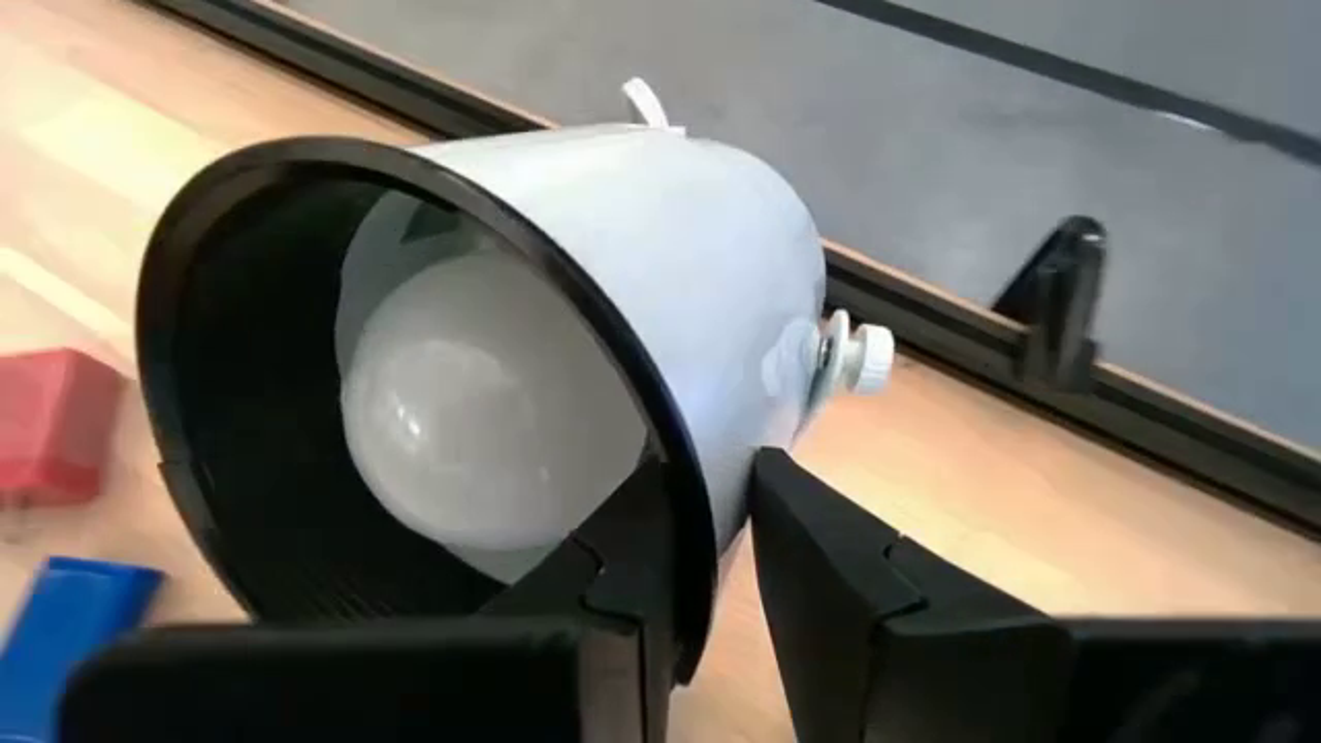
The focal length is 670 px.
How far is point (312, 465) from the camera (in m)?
0.14
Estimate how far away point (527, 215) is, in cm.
7.6
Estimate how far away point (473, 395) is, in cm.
11.2
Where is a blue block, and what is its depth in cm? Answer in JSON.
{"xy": [89, 597], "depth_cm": 23.1}
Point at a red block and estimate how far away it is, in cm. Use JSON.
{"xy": [56, 384], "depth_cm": 25.2}
